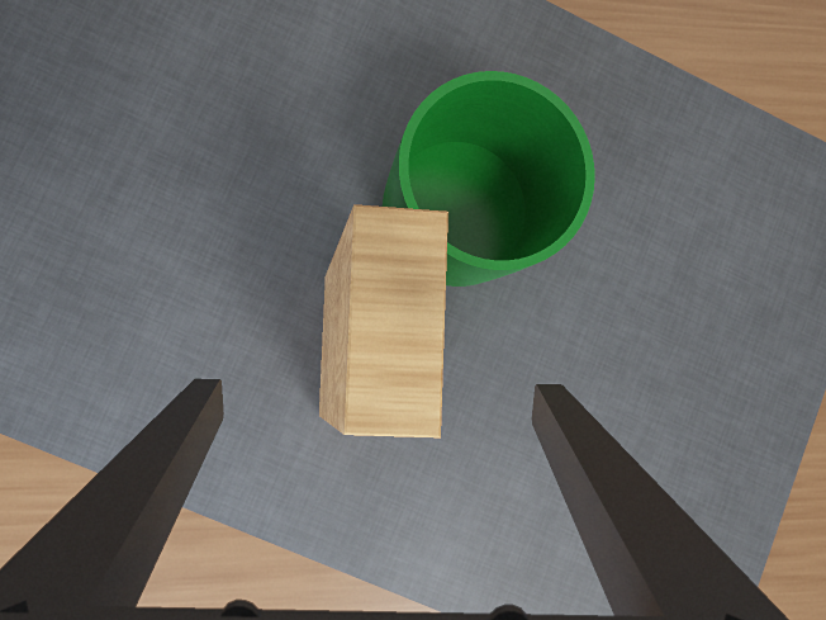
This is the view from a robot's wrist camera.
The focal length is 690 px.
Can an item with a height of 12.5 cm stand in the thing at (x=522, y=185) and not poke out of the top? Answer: no
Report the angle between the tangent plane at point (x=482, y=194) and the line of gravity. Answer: 90°
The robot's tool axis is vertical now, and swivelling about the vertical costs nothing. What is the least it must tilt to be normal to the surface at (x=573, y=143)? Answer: 87°
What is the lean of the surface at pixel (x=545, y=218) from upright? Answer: 3°
